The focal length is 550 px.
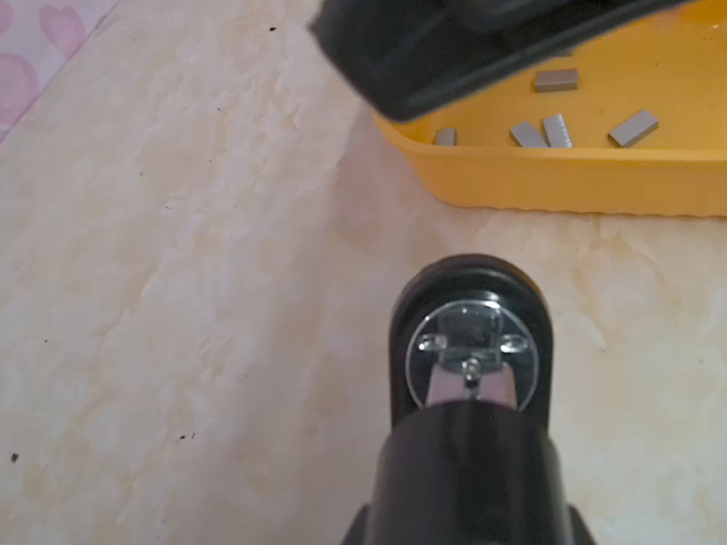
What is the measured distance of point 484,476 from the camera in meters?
0.070

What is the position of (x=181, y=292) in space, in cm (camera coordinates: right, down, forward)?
(-10.8, 0.9, 37.4)

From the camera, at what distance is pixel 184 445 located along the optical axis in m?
0.322

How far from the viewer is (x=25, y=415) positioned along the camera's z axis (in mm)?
373

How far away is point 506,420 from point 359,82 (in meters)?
0.047

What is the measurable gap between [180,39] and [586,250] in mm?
409

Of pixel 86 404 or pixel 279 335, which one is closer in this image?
pixel 279 335

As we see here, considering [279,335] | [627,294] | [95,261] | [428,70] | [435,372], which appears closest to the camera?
[428,70]

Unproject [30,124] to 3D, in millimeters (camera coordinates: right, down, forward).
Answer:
(-280, -124, 531)

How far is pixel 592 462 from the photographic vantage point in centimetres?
23.8

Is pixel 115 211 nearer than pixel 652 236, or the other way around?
pixel 652 236

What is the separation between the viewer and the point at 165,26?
1.760ft

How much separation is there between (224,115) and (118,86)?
0.427 ft

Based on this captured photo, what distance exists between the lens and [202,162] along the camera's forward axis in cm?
42.6

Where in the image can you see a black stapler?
(465, 479)

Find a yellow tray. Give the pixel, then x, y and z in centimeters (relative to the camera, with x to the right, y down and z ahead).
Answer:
(636,189), at (13.5, -3.8, 25.2)

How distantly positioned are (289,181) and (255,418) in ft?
0.486

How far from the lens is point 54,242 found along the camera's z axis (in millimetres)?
440

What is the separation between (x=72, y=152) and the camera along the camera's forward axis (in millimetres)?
488
